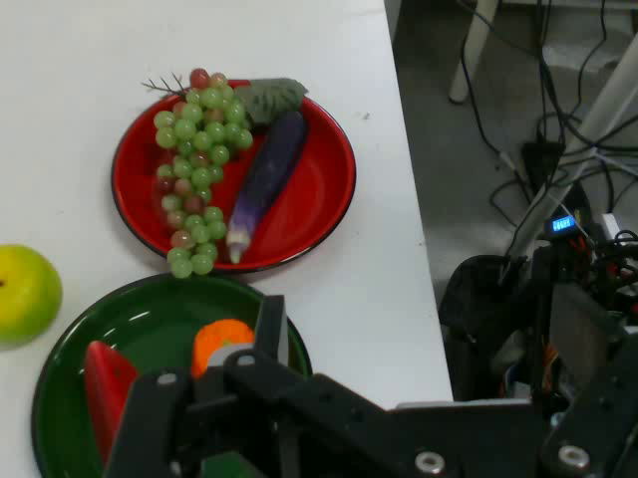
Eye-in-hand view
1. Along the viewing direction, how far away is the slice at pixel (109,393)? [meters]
0.433 meters.
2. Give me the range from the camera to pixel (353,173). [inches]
Roughly 23.6 inches from the viewpoint.
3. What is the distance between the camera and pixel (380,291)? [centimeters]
Pixel (380,291) sits about 58.0 centimeters away.
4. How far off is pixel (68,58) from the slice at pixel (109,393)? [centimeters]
I get 43.8 centimeters.
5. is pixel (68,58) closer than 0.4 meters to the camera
nope
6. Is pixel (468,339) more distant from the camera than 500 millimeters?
yep
